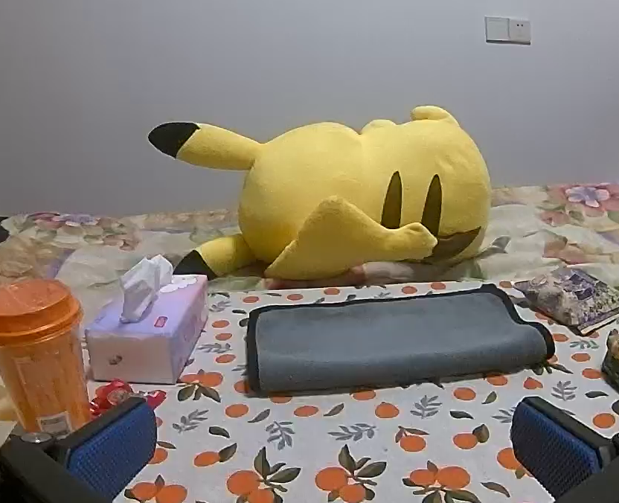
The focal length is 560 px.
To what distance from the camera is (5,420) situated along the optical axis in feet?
1.506

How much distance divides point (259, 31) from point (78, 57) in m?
0.629

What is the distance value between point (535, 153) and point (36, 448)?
2023 millimetres

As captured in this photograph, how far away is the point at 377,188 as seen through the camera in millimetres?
793

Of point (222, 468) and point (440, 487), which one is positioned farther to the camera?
point (222, 468)

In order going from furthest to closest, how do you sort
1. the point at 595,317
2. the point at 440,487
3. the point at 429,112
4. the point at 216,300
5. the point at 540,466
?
1. the point at 429,112
2. the point at 216,300
3. the point at 595,317
4. the point at 440,487
5. the point at 540,466

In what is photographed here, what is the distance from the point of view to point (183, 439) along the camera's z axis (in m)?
0.426

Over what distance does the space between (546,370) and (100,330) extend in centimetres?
43.5

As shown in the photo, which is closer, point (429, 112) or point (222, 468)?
point (222, 468)

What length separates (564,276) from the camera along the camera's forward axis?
0.641 m

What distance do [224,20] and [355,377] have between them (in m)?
1.527

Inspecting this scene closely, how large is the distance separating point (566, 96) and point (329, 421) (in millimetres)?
1785

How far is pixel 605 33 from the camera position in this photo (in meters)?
1.727

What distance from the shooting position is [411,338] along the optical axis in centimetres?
55.1

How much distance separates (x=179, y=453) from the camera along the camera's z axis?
0.408 m

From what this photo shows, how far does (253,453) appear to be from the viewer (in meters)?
0.407

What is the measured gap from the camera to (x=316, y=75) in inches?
69.82

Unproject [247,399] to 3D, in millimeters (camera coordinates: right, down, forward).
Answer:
(-56, 133, 483)

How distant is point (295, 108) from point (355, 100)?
20.0 centimetres

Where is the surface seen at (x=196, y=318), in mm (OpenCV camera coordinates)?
(-122, 71, 586)

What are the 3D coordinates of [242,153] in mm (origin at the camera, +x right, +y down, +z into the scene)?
(-99, -143, 801)

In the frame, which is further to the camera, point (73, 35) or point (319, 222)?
point (73, 35)

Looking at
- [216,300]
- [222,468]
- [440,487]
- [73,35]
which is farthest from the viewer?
[73,35]
